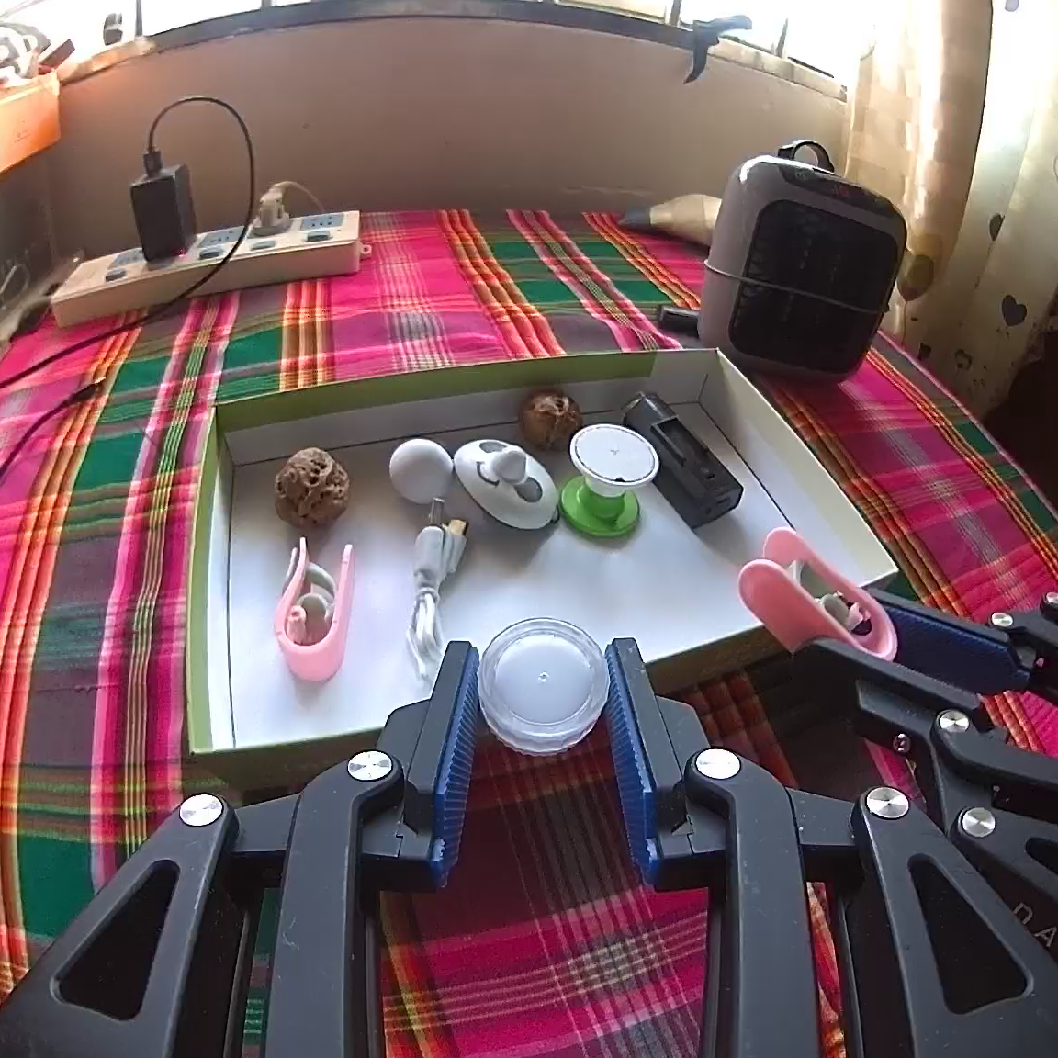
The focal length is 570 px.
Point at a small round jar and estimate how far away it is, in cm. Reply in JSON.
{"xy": [542, 685], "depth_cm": 11.0}
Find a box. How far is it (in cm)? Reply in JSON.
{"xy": [209, 532], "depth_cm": 17.6}
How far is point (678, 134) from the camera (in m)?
0.508
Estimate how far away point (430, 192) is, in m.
0.508
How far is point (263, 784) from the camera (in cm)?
13.8
